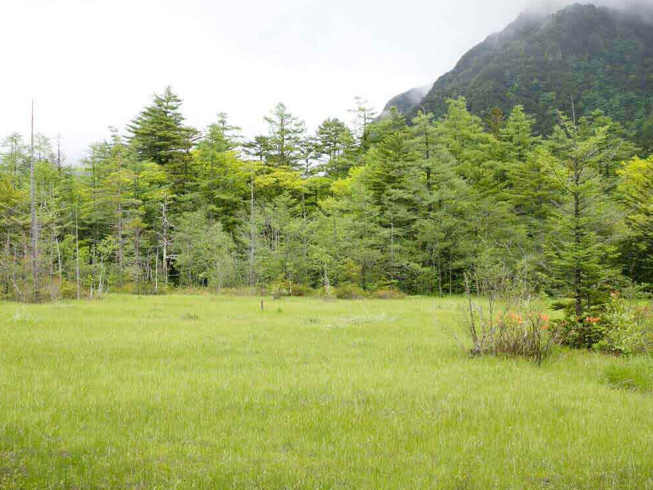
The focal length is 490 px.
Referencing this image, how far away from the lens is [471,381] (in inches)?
347

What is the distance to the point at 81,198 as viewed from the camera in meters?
50.3

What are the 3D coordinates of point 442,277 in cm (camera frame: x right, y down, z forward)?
(962, 272, 4090)

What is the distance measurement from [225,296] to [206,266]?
8.98 m

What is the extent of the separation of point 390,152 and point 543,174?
1300cm

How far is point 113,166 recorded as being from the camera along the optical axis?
45815mm

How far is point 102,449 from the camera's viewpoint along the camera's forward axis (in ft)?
16.8

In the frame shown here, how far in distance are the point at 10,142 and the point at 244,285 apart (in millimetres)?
38063

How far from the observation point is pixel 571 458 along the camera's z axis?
519 cm

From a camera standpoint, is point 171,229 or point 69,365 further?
point 171,229

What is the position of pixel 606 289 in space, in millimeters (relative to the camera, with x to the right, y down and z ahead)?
(8053, 1280, 14327)

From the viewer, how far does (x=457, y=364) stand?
10.4 metres

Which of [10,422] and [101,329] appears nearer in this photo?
[10,422]

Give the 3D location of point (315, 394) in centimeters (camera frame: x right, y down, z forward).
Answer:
(-19, 234, 761)

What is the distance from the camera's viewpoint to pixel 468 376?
9.25 meters

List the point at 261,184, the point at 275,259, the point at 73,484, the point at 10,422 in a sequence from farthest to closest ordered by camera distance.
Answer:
the point at 261,184, the point at 275,259, the point at 10,422, the point at 73,484

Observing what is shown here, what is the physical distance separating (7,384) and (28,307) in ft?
50.1

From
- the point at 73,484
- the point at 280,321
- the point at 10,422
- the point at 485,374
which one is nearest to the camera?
the point at 73,484

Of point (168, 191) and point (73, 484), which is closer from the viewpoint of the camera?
point (73, 484)

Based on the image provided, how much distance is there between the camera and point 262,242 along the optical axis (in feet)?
146

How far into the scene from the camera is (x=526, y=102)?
73.9m

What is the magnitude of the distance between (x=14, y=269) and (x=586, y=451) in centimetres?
3039

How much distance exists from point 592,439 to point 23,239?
40.8m
